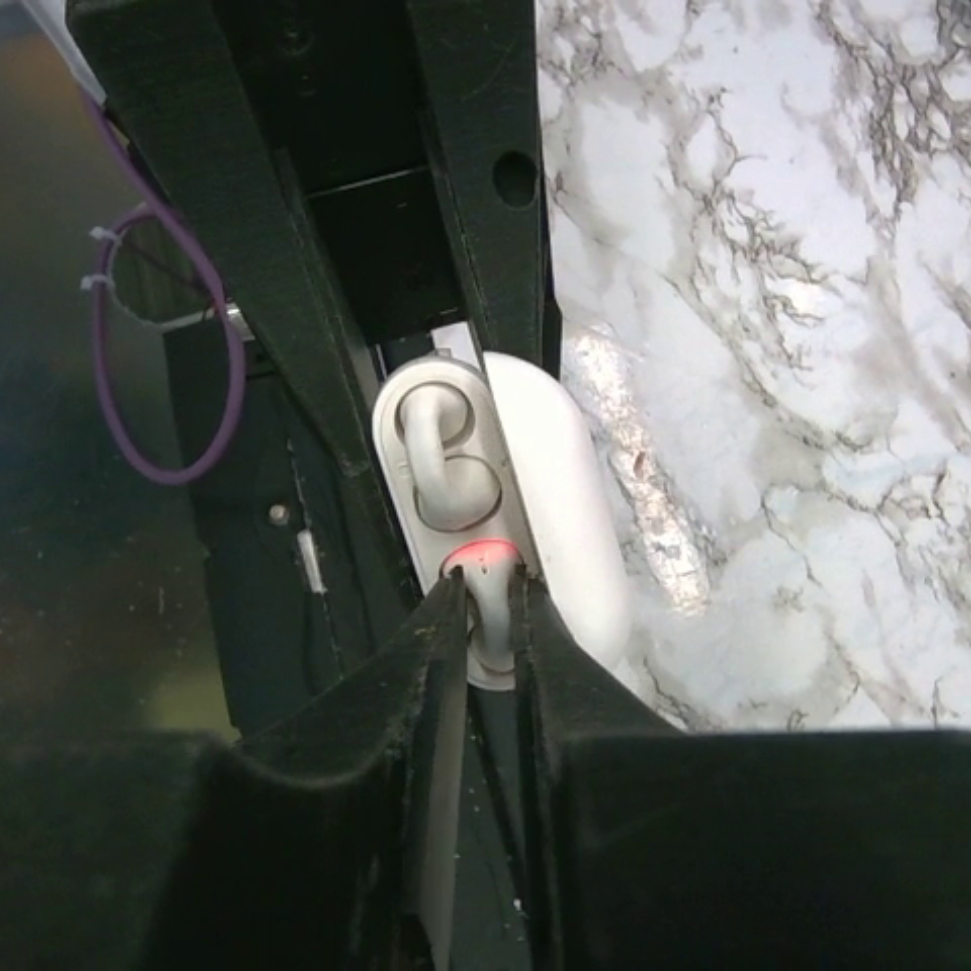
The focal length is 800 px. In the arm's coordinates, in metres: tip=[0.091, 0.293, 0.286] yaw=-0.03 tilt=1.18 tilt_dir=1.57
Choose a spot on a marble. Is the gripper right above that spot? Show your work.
Marble: pixel (866, 344)
Where the gripper would land: (544, 688)
Error right in the image ≈ 0.186 m
Error up in the image ≈ 0.186 m
Image right, in the arm's axes = (cos(yaw), sin(yaw)) = (cos(-0.03), sin(-0.03)) = (1.000, -0.030)
Image up, in the arm's axes = (-sin(yaw), cos(yaw)) = (0.030, 1.000)
Move = error right × image right + error up × image up = 0.186 × (1.000, -0.030) + 0.186 × (0.030, 1.000) = (0.192, 0.180) m
Target = tip + move = (0.091, 0.293) + (0.192, 0.180) = (0.283, 0.473) m
Distance to move = √(0.192² + 0.180²) = 0.263 m
Lined up (within 0.02 m)? 0.263 ≥ 0.02, so no
